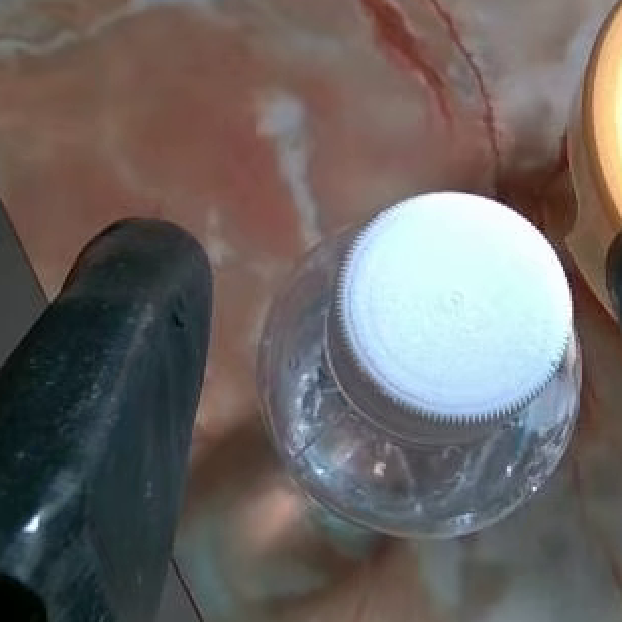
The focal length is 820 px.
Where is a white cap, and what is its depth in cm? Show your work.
Position in the image: (449, 330)
Edges: (451, 192), (451, 435)
Size in pixels = 435 − 192 = 243 px
Actual size ≈ 3.0 cm
Distance from the camera = focal length × actual size ÷ size in pixels = 820 × 3.0 ÷ 243 = 10.1 cm
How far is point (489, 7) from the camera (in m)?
0.277
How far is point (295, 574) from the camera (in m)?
0.209
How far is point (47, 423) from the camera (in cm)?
6.0
